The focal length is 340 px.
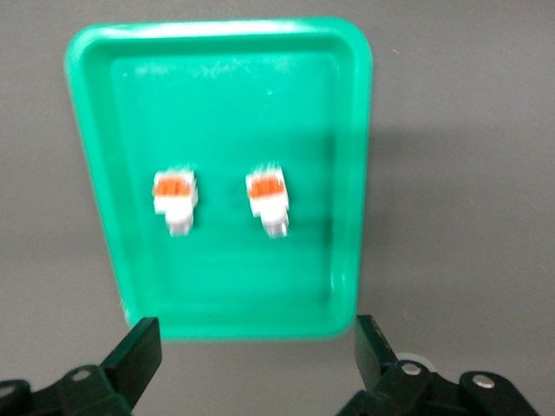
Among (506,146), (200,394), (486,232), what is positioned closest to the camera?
(506,146)

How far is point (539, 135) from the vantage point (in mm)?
330

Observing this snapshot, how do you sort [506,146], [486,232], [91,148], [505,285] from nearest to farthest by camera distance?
1. [91,148]
2. [506,146]
3. [486,232]
4. [505,285]

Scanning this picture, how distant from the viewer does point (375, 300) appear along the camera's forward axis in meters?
0.41

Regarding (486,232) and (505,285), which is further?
(505,285)

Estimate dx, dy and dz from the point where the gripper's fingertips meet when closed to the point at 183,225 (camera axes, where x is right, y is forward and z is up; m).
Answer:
(-0.087, 0.175, 0.048)

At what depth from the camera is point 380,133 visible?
13.06 inches

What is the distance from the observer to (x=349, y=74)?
0.971 feet

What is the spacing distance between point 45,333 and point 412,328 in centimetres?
46.8

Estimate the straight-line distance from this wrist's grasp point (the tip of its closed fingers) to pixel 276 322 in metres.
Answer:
0.24

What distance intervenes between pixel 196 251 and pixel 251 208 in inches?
3.27

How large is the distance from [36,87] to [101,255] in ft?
0.60

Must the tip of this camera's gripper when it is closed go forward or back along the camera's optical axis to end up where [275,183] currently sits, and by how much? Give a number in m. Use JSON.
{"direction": "forward", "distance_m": 0.160}

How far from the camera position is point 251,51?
30.2 cm

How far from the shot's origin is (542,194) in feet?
1.16

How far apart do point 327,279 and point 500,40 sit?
29.0 cm

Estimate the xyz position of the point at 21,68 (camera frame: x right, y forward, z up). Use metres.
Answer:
(-0.241, 0.311, 0.134)

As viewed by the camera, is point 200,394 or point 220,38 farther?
point 200,394

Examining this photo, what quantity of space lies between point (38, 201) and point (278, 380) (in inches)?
14.41

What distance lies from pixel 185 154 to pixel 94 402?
0.28m

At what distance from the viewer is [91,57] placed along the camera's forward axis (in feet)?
0.94

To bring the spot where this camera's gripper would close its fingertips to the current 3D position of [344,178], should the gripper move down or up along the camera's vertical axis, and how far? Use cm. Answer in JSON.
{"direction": "up", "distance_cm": 9.6}

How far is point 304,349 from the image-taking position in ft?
1.43

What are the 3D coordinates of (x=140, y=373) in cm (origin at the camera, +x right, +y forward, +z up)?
(-5.4, 12.9, -6.3)

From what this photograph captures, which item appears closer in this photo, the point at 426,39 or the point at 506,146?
the point at 426,39

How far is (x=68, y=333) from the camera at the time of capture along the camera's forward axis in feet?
1.40

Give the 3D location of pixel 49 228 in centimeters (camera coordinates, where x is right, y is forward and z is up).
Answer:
(-25.7, 37.2, -1.9)
